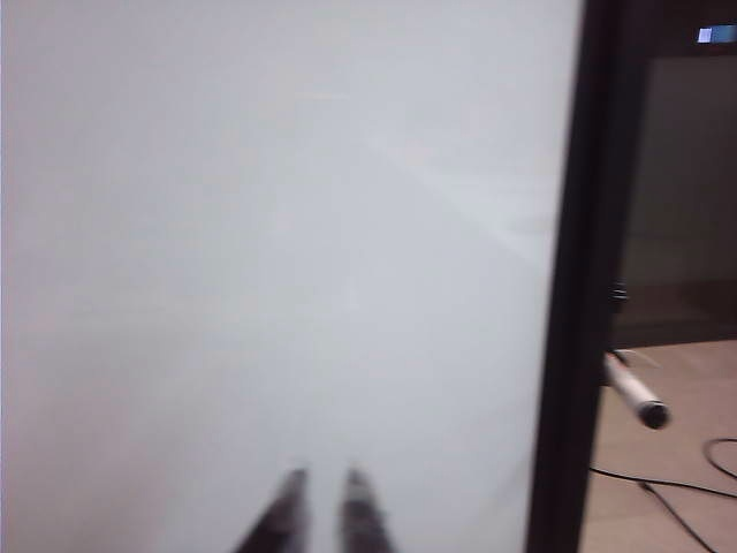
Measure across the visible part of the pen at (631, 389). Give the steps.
Real size ≈ 6.0 cm
Opposite edges: (605, 360), (665, 427)
Size in the image = √((665 - 605)² + (427 - 360)²) = 90 px
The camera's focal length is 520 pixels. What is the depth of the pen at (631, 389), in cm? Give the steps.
Depth = focal length × real size / size in the image = 520 × 6.0 / 90 = 34.7 cm
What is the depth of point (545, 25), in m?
0.288
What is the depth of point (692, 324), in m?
2.472
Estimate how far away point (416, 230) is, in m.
0.314
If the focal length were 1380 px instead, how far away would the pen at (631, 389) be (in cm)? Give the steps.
Depth = focal length × real size / size in the image = 1380 × 6.0 / 90 = 92.0 cm
